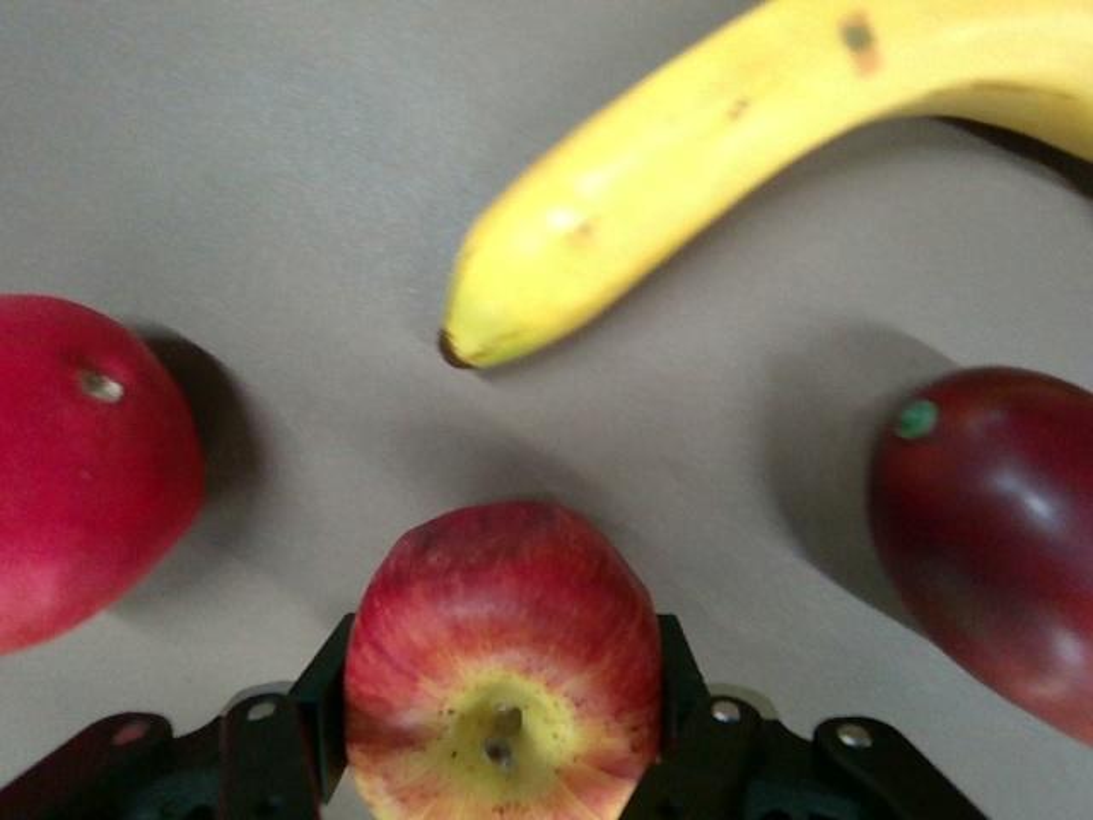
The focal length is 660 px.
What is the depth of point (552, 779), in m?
0.12
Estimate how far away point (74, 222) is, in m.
0.18
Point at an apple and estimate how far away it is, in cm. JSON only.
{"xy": [501, 658], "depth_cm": 11.7}
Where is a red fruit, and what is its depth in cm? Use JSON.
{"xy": [67, 462], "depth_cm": 12.7}
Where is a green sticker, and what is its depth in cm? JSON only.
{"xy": [917, 419], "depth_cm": 14.1}
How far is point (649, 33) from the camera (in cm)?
16.8
